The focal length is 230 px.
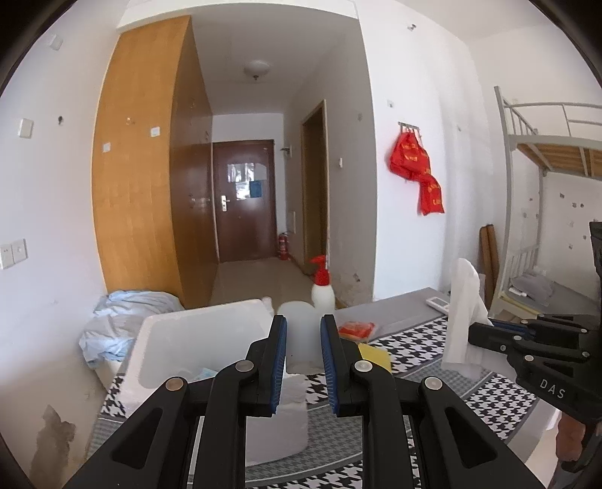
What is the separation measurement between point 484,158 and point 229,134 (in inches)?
143.46

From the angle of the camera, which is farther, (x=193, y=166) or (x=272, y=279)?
(x=272, y=279)

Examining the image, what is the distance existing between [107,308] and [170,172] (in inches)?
35.88

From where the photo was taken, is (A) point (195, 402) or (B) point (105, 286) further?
(B) point (105, 286)

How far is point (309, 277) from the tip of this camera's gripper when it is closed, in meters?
2.943

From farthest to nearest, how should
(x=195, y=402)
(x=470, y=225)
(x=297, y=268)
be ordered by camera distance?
(x=297, y=268)
(x=470, y=225)
(x=195, y=402)

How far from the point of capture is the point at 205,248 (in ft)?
8.187

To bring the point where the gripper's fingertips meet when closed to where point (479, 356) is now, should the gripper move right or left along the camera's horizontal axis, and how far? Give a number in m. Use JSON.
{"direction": "right", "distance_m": 0.148}

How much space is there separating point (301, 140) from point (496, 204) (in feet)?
8.106

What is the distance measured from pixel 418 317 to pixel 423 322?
0.085 feet

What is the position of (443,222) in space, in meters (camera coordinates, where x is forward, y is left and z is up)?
(1.629, -1.147, 0.323)

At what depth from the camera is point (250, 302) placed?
0.334 meters

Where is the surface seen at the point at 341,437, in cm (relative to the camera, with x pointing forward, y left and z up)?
(25.4, -5.5, -24.6)

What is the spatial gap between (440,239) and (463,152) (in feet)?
2.858

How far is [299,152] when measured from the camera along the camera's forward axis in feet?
9.268

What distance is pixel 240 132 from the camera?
3.332 m

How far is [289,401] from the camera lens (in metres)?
0.195

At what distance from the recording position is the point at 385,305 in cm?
63.8

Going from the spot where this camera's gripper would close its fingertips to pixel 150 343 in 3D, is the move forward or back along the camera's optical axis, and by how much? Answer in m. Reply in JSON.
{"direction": "forward", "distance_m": 0.095}

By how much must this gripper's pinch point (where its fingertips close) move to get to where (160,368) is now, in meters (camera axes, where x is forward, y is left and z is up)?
(0.096, 0.176, -0.098)

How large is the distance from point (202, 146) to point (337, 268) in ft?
6.881

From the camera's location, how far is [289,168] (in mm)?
3349

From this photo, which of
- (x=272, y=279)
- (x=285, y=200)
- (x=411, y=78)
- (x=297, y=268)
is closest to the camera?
(x=411, y=78)

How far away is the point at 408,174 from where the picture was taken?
4.475 ft

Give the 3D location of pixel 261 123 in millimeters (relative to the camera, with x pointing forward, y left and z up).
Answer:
(3388, 703, 2348)

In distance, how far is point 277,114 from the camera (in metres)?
3.414

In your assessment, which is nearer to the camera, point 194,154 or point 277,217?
point 194,154
